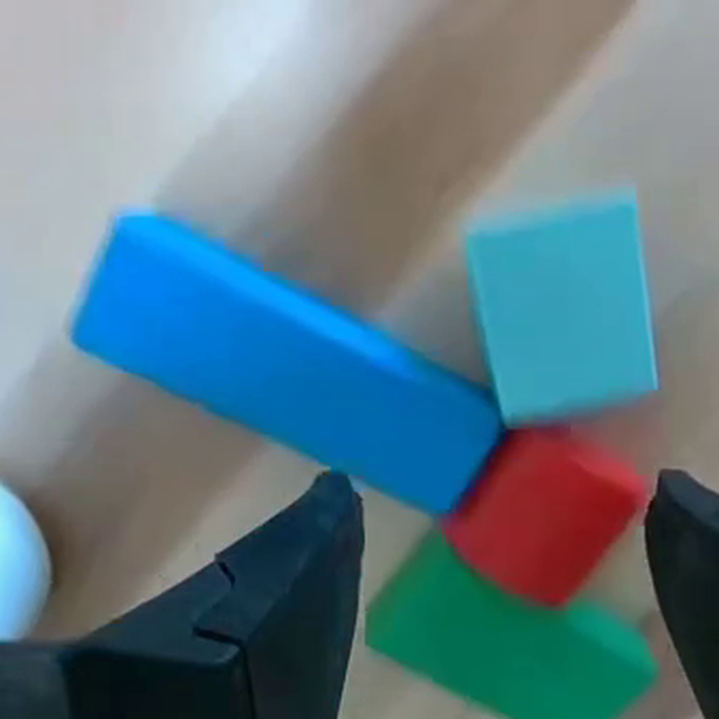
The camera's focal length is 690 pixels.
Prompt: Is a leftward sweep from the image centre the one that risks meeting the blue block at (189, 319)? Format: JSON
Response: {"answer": "yes"}

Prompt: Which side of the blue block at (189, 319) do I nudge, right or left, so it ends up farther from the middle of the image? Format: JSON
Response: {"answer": "right"}

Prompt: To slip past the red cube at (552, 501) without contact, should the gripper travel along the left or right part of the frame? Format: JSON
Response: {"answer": "left"}

